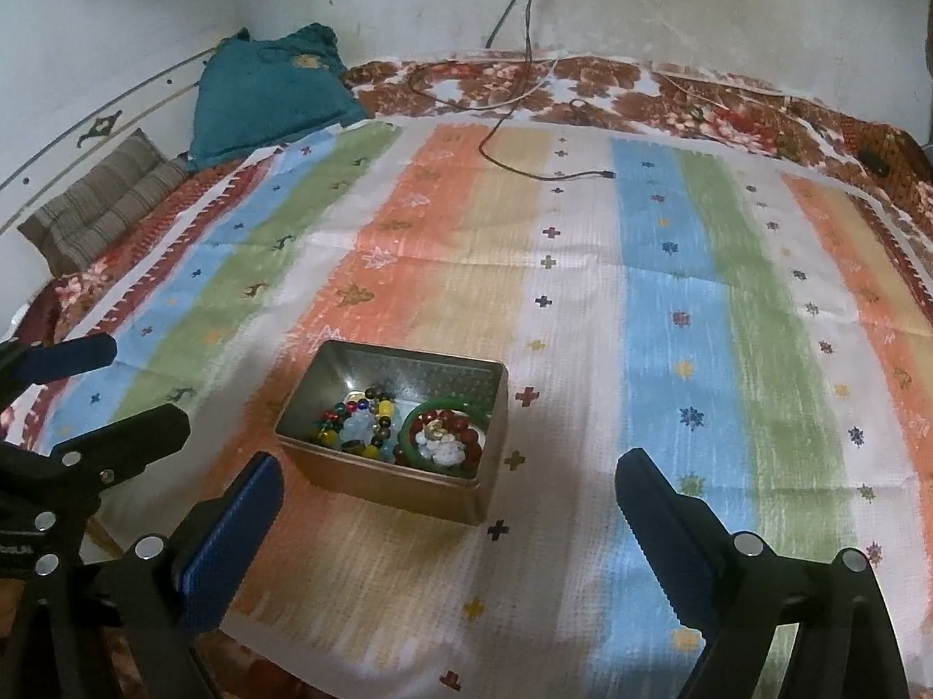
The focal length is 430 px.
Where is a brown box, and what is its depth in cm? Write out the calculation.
Pixel: (343, 369)
Edges: (375, 502), (409, 350)
Size in the image = √((409 − 375)² + (502 − 350)²) = 156 px
Actual size ≈ 10.8 cm
Distance = focal length × actual size / size in the image = 430 × 10.8 / 156 = 29.8 cm
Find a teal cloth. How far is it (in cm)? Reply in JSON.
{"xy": [261, 92], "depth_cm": 78.6}
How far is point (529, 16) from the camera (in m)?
0.81
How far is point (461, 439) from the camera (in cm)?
30.7
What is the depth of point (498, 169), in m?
0.59
